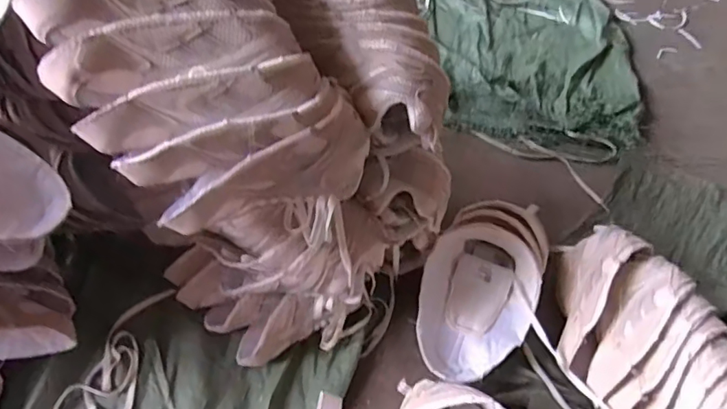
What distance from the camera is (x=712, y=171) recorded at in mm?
1038

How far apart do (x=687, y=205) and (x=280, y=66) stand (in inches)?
32.17

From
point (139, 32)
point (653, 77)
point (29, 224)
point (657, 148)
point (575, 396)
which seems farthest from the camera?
point (653, 77)

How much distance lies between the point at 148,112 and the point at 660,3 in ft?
4.665

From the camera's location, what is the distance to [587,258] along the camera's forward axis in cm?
76.2

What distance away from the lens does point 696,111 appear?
1.135 m

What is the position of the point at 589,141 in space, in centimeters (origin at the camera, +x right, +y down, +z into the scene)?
(45.0, -12.5, 102.8)

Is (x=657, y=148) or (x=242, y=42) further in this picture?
(x=657, y=148)

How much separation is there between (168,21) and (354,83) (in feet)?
0.666

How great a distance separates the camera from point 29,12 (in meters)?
0.433

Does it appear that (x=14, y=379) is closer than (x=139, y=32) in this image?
No

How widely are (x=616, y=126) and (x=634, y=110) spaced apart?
0.236ft

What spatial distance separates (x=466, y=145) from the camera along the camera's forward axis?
1.077 m

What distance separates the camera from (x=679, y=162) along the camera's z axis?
1.023 metres

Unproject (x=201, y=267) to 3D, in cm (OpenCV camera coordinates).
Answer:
(-24.1, 9.5, 76.8)

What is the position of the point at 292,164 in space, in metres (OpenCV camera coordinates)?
(-0.070, -0.039, 0.506)

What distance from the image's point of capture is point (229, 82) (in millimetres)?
462

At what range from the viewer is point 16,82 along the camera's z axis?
59.7cm

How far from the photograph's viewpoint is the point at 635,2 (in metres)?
1.374

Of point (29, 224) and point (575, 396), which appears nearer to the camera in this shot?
point (29, 224)

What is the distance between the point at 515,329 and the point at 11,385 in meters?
0.695

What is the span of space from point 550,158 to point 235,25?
0.742 metres

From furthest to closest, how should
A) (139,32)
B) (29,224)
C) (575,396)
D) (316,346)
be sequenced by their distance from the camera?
(316,346)
(575,396)
(29,224)
(139,32)
